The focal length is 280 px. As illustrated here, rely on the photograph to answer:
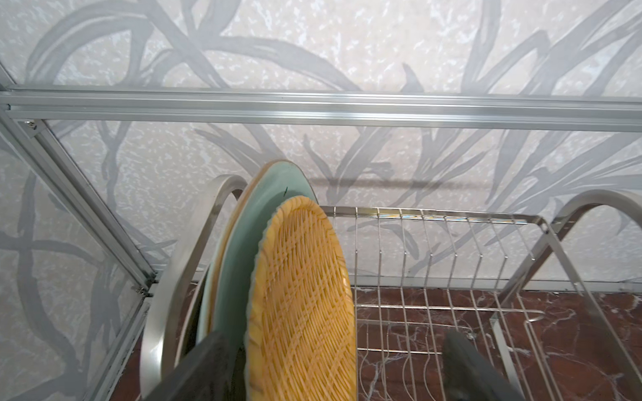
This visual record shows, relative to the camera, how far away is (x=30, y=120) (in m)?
0.38

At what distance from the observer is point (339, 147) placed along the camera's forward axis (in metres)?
0.42

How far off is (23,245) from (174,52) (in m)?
0.35

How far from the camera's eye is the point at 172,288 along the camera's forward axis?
163mm

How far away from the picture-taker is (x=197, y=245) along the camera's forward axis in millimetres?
181

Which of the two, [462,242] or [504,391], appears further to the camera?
[462,242]

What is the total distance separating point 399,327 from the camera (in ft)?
1.79

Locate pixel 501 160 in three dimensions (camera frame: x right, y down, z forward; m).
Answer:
(0.281, -0.059, 0.421)

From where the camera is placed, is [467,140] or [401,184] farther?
[401,184]

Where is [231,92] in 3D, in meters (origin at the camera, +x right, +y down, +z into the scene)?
(-0.113, -0.128, 0.358)

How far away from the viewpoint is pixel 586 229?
513 mm

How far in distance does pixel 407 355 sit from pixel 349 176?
321mm

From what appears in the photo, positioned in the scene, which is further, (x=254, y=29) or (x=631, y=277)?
(x=631, y=277)

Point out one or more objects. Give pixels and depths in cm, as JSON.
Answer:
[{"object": "orange woven plate", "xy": [304, 306], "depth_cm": 20.9}, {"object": "pale teal plate", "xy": [247, 258], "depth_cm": 14.9}]

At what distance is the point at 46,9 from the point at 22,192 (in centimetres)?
24.9

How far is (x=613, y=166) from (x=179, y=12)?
0.64 metres

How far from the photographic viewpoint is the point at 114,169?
471 millimetres

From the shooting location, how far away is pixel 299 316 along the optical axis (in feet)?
0.66
